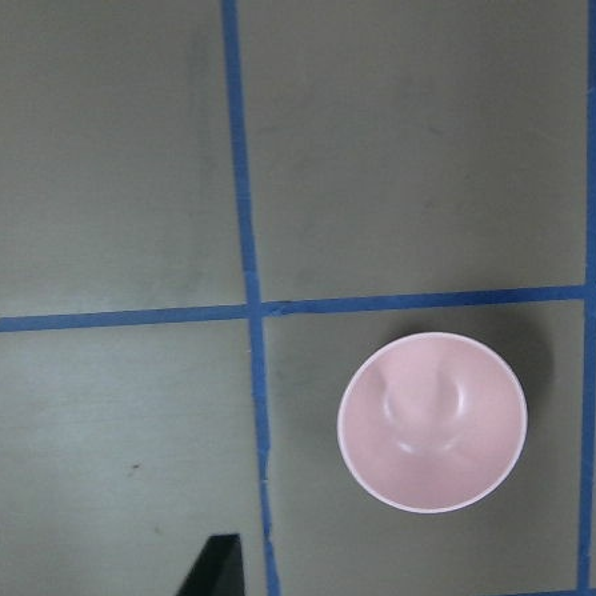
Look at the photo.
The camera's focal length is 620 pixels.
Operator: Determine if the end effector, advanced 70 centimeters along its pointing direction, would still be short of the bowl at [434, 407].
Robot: no
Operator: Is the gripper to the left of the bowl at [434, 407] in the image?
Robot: yes
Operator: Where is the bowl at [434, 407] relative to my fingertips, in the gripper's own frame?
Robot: right: 2.3 centimeters, down: 3.2 centimeters and forward: 27.8 centimeters
